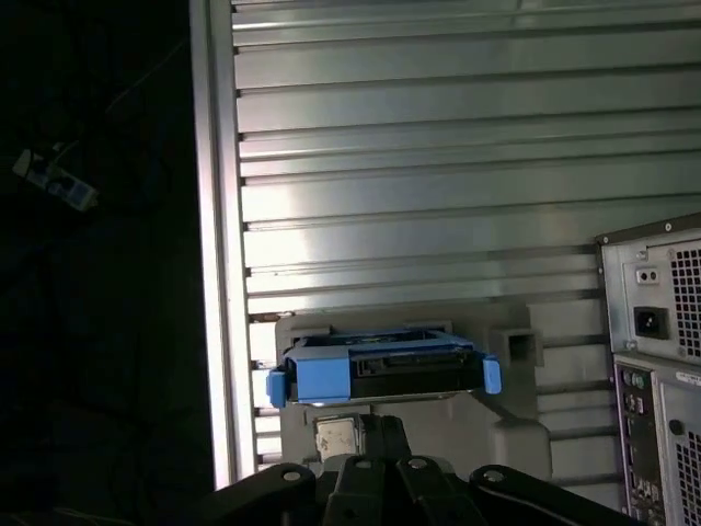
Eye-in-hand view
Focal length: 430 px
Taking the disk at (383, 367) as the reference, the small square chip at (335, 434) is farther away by 12.8 cm.
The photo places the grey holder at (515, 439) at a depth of 22.6 cm.
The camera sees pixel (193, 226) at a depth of 120.2 cm.
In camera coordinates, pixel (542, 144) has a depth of 38.4 cm.
